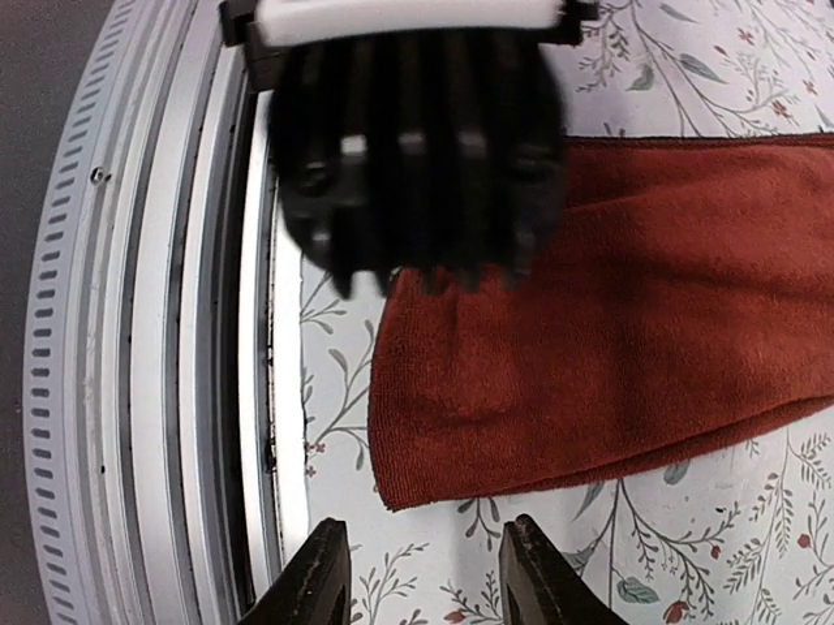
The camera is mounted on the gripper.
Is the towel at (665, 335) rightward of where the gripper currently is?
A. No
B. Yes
B
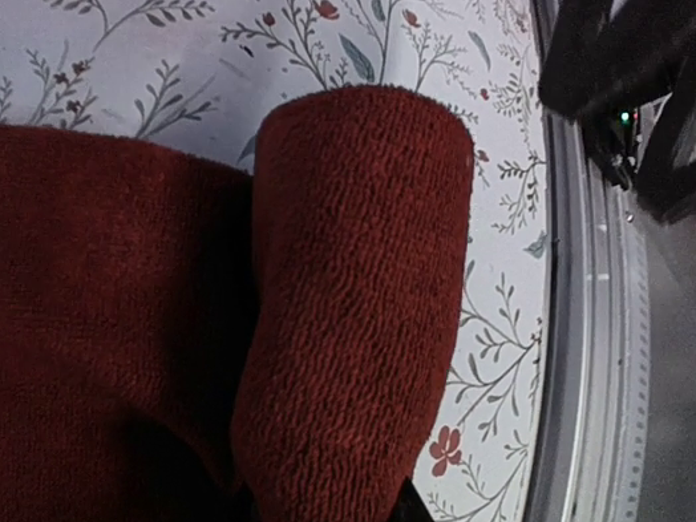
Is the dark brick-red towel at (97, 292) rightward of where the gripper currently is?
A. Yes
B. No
B
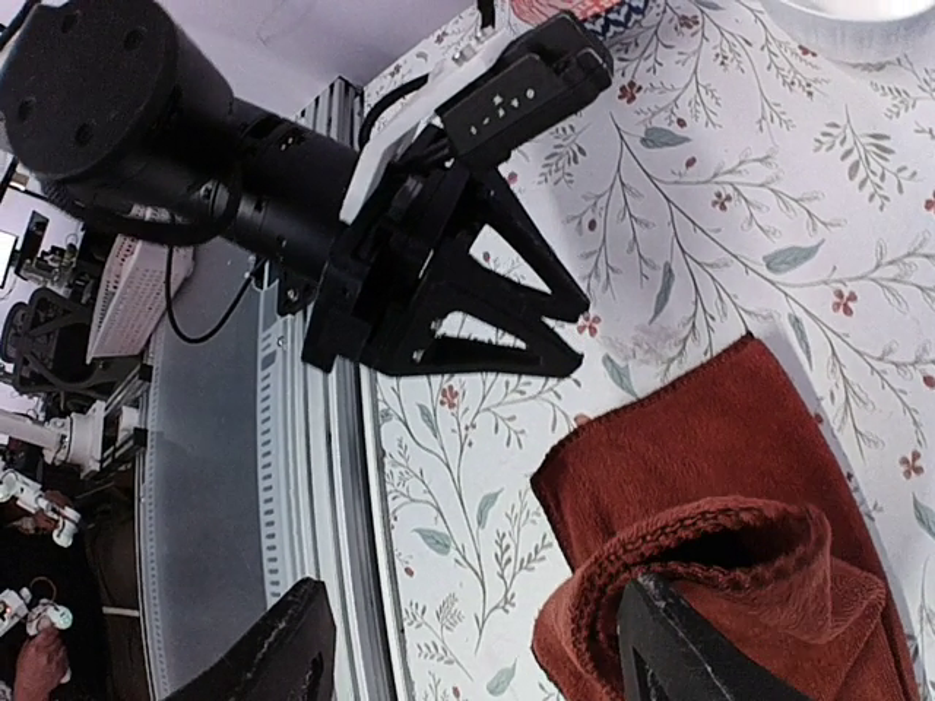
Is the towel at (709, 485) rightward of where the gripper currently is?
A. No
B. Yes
B
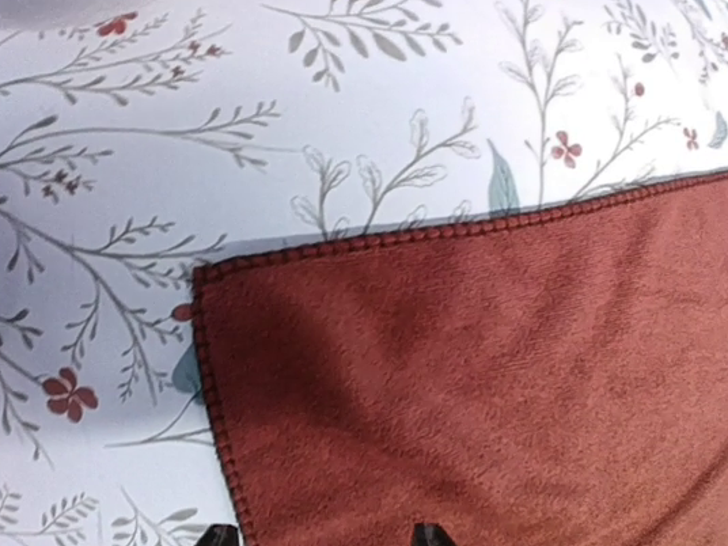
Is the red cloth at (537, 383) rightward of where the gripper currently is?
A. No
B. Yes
B
